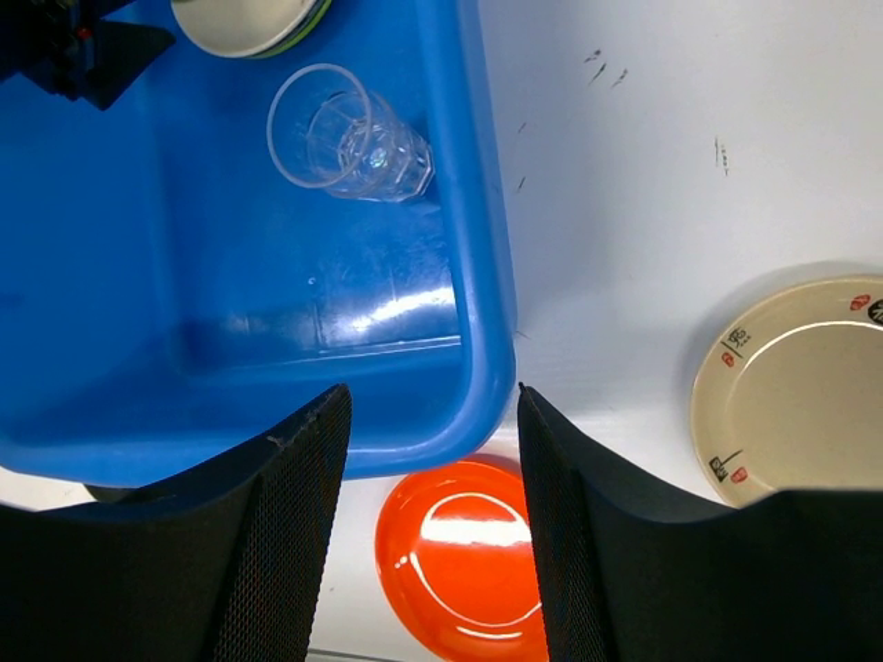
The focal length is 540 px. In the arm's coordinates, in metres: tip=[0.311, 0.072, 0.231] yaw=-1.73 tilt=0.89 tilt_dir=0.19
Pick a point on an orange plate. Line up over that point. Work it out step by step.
Orange plate: pixel (451, 544)
Spot straight below the gripper: (518, 364)
Error right in the image ~ -0.088 m
Error up in the image ~ -0.149 m
Image right, in the arm's axes = (cos(yaw), sin(yaw)) = (cos(-1.73), sin(-1.73)) = (-0.159, -0.987)
Image up, in the arm's axes = (-sin(yaw), cos(yaw)) = (0.987, -0.159)
Move = error right * image right + error up * image up = -0.088 * (-0.159, -0.987) + (-0.149) * (0.987, -0.159) = (-0.133, 0.111) m
Goal = tip + move = (0.311, 0.072) + (-0.133, 0.111) = (0.178, 0.183) m
Length of the move = sqrt((-0.133)**2 + 0.111**2) = 0.173 m
Lined up already (within 0.02 m)? 0.173 >= 0.02, so no
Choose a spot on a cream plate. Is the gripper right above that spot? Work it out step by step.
Cream plate: pixel (789, 382)
Spot straight below the gripper: (518, 364)
Error right in the image ~ 0.118 m
Error up in the image ~ -0.020 m
Image right, in the arm's axes = (cos(yaw), sin(yaw)) = (cos(-1.73), sin(-1.73)) = (-0.159, -0.987)
Image up, in the arm's axes = (-sin(yaw), cos(yaw)) = (0.987, -0.159)
Move = error right * image right + error up * image up = 0.118 * (-0.159, -0.987) + (-0.020) * (0.987, -0.159) = (-0.039, -0.113) m
Goal = tip + move = (0.311, 0.072) + (-0.039, -0.113) = (0.272, -0.041) m
Length of the move = sqrt((-0.039)**2 + (-0.113)**2) = 0.120 m
Lined up (within 0.02 m)? 0.120 >= 0.02, so no
